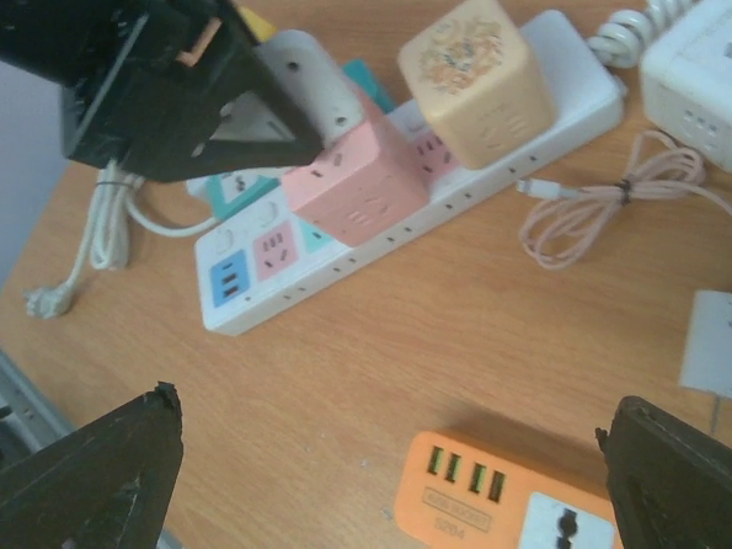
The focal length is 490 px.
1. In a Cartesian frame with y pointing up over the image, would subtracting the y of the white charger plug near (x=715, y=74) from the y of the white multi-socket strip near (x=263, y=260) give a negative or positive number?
Negative.
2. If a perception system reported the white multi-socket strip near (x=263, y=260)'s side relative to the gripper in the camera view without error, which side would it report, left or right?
Left.
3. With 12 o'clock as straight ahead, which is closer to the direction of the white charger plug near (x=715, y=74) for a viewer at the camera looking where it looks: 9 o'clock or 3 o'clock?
3 o'clock.
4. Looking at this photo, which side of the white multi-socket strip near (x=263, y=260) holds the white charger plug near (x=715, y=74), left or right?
Right.
